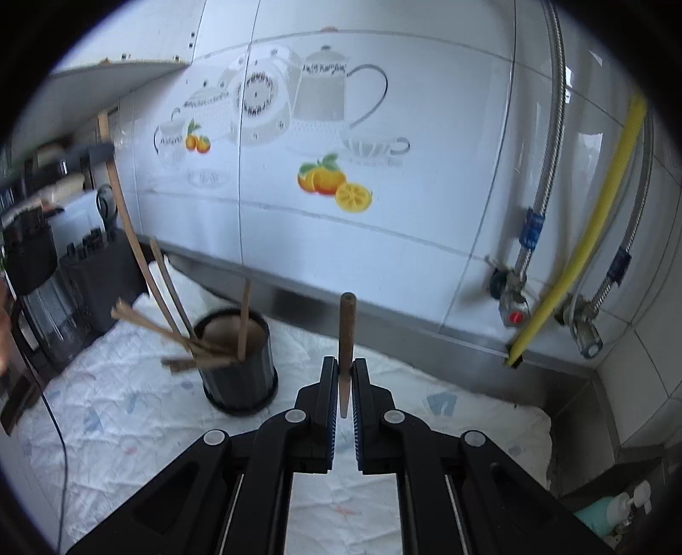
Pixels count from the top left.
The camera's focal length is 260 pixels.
Prompt: The spot at [198, 229] closer than 0.24 m to the lens? Reply YES or NO.
Response: NO.

Prompt: checking depth order, the spot at [437, 117] or the spot at [185, 208] nearer the camera?
Response: Going with the spot at [437, 117].

Prompt: Let me know how far beyond the spot at [330, 427] the spot at [504, 302] sits along the viewing direction.
Response: Around 0.168 m, I think.

Prompt: closer to camera: the spot at [552, 346] or the spot at [536, 133]?
Response: That's the spot at [536, 133].

Prompt: The spot at [552, 346] from the spot at [536, 133], distance?
Response: Roughly 0.298 m in a straight line.

Prompt: Measure the straight-line distance from the spot at [198, 229] to the spot at [504, 302].
Response: Estimated: 0.486 m.

